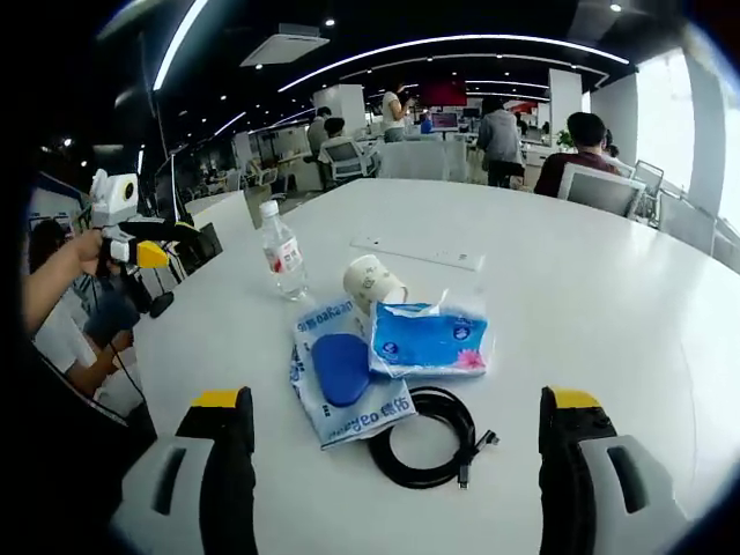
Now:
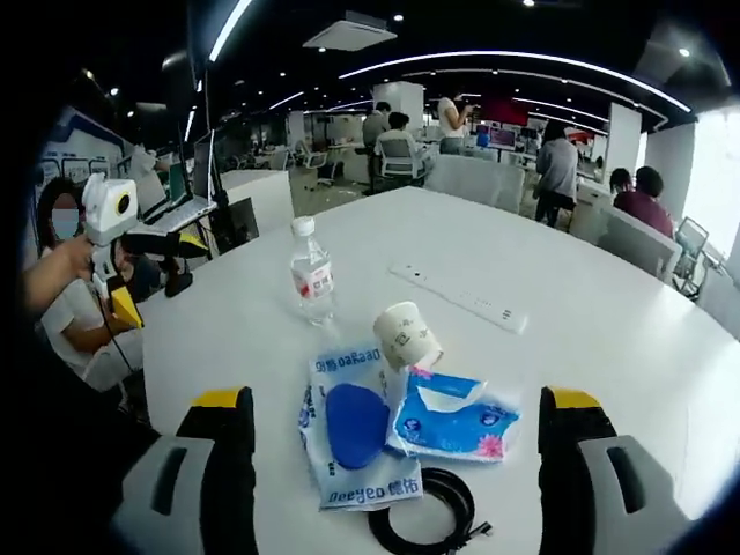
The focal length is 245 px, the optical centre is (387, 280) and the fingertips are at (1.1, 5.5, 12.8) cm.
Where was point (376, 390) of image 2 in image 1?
[354, 332]
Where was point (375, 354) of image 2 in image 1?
[348, 305]
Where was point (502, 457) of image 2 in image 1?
[484, 367]
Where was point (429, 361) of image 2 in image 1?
[397, 300]
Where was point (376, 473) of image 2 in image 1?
[367, 402]
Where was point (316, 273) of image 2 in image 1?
[285, 247]
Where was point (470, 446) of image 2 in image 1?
[450, 359]
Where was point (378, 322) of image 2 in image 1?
[346, 277]
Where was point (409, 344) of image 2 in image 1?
[374, 286]
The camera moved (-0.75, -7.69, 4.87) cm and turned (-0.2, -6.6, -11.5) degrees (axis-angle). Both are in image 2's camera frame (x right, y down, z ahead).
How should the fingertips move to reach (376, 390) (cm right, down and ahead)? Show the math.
In image 1: (354, 332)
Lens distortion: too large to triangulate
Estimated depth: about 29.9 cm
Right of the camera: about -1.5 cm
Down from the camera: about 14.5 cm
Offset = (right, down, depth) - fingertips = (-1.5, 14.5, 29.9) - (1.1, 5.5, 12.8) = (-2.6, 9.0, 17.1) cm
Between the fingers? no
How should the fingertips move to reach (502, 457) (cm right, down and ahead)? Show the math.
In image 1: (484, 367)
Lens distortion: too large to triangulate
Estimated depth: about 21.0 cm
Right of the camera: about 13.6 cm
Down from the camera: about 21.1 cm
Offset = (right, down, depth) - fingertips = (13.6, 21.1, 21.0) - (1.1, 5.5, 12.8) = (12.5, 15.6, 8.2) cm
Between the fingers? no
